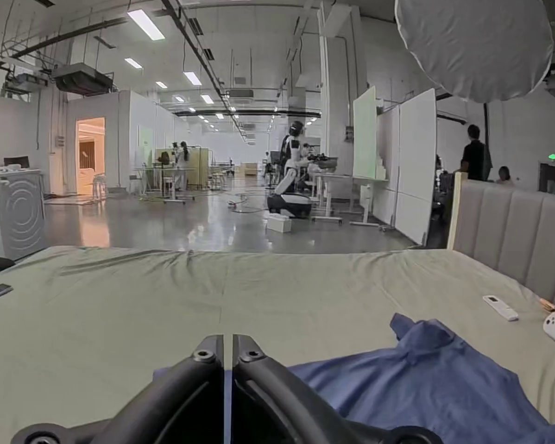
**Question:** I want the one farther from the camera, the point at (151, 406) or the point at (107, 124).
**Answer:** the point at (107, 124)

**Question:** I wonder if the point at (294, 81) is further away from the camera than the point at (385, 390).
**Answer:** yes

**Question:** How much more distant from the viewpoint is the point at (121, 217) than the point at (122, 265)?
**Answer:** 3.06 meters

**Question:** The point at (170, 218) is how far from the camera?
**Answer:** 3.97 meters

